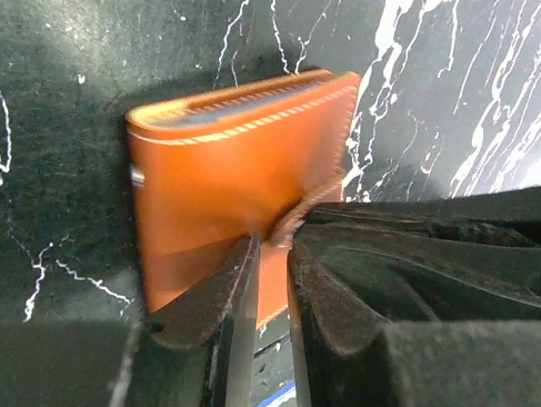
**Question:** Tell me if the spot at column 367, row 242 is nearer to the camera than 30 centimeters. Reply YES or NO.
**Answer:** YES

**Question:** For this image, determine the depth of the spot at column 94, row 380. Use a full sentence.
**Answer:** The z-distance from the camera to the spot at column 94, row 380 is 3.2 centimeters.

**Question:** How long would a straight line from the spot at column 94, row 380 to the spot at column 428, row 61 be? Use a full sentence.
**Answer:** Taking depth into account, the spot at column 94, row 380 and the spot at column 428, row 61 are 19.7 centimeters apart.

